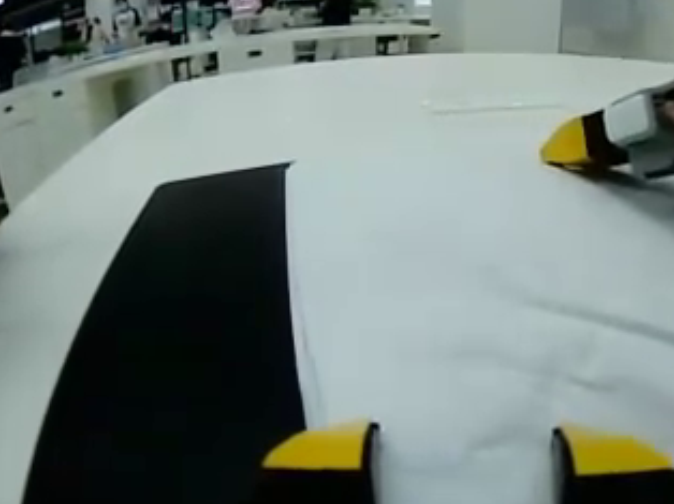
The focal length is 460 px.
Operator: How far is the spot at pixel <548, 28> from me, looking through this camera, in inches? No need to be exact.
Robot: 100 inches.
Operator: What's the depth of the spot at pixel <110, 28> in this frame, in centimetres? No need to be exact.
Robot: 475 centimetres.
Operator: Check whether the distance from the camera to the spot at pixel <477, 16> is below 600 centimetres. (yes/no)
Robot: Yes.
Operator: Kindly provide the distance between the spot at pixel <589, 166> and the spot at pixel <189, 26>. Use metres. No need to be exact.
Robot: 5.96 metres.
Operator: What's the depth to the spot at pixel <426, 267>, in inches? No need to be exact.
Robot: 8 inches.
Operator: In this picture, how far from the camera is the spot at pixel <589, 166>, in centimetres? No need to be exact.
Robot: 26 centimetres.
